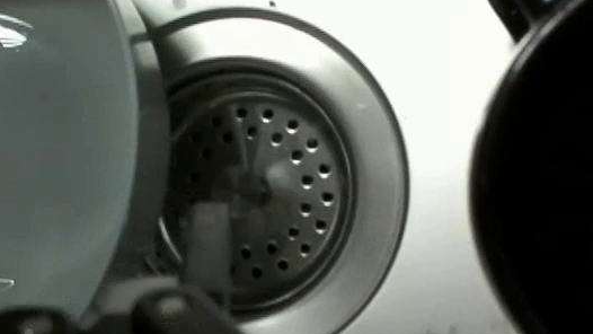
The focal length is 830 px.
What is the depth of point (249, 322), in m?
0.275
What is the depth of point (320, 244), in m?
0.271
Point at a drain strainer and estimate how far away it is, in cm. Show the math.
Location: (260, 161)
Opposite edges: (248, 310), (267, 76)
Span in the image = sqrt((267 - 248)^2 + (310 - 76)^2) = 235 px
Physical span: about 7.9 cm
Distance from the camera = focal length * physical span / span in the image = 830 * 7.9 / 235 = 27.9 cm
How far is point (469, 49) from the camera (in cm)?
25.9
